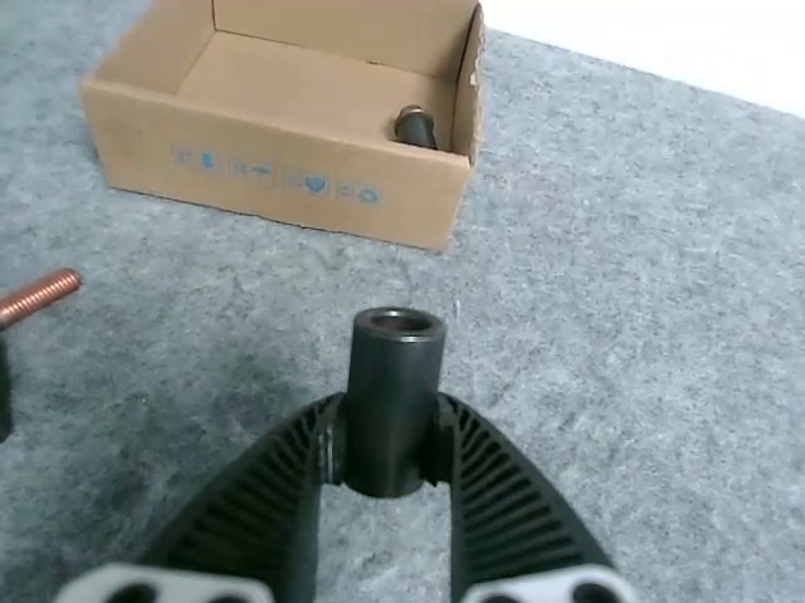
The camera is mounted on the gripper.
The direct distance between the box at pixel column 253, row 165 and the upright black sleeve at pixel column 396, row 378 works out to 146 millimetres.
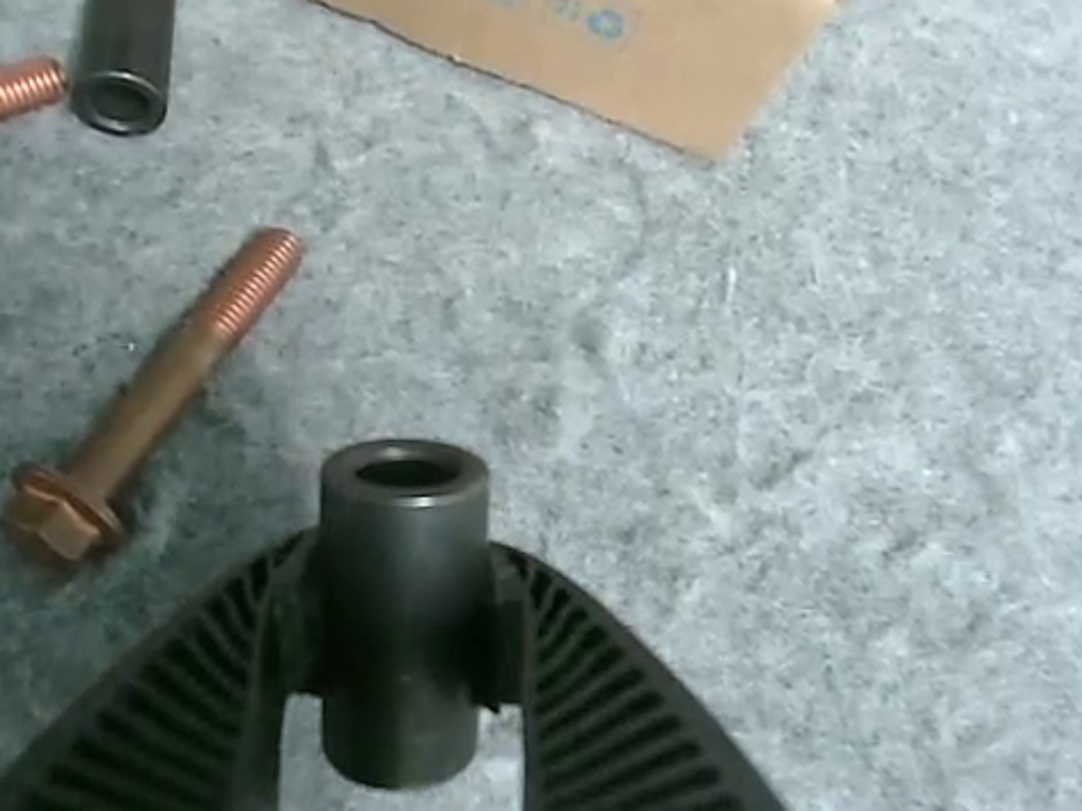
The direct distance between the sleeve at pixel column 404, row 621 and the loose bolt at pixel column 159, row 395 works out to 77 millimetres.
